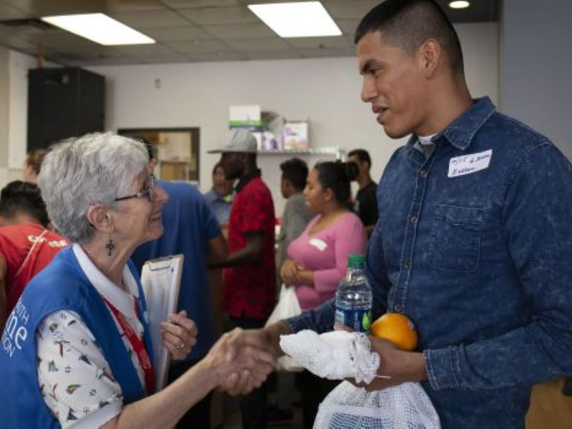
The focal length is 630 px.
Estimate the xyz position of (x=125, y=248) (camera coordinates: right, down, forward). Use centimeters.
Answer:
(-40, 9, 158)

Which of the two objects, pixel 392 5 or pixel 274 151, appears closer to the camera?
pixel 392 5

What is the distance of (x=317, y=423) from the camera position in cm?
141

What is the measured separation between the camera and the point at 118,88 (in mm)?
8644

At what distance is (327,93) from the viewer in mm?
7953

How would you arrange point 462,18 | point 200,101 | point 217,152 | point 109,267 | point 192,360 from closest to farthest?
point 109,267
point 192,360
point 217,152
point 462,18
point 200,101

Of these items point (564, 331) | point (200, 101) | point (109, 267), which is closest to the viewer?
point (564, 331)

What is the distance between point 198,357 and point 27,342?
5.55 ft

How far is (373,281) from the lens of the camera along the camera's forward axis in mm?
1607

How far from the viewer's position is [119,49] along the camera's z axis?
767 cm

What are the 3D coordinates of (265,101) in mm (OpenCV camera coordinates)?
(-264, -1446, 8127)

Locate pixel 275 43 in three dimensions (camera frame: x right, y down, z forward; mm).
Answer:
(-125, -1952, 7228)

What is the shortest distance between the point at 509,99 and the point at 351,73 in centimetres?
275

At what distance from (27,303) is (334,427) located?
717mm

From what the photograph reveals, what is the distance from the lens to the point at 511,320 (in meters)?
1.25

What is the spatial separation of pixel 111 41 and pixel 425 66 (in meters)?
6.53

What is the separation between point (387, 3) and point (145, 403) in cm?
101

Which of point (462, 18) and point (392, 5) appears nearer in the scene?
point (392, 5)

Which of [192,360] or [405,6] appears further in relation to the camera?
[192,360]

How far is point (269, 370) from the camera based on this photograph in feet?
4.98

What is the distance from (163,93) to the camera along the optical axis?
851 centimetres

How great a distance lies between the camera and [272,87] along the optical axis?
26.6 feet

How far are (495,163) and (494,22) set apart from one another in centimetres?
647
